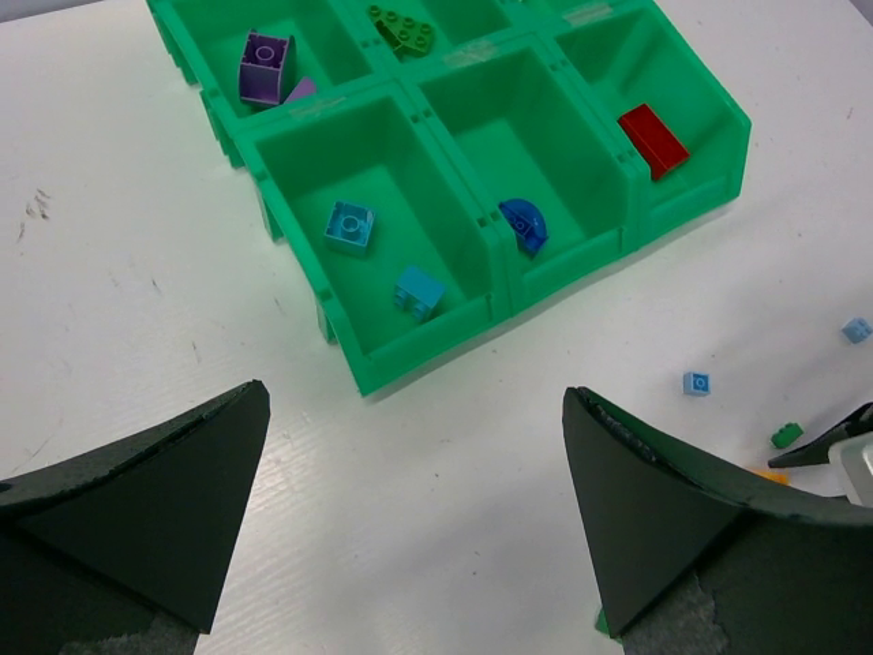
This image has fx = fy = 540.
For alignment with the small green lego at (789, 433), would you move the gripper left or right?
right

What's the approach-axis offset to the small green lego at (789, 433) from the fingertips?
12.5 centimetres

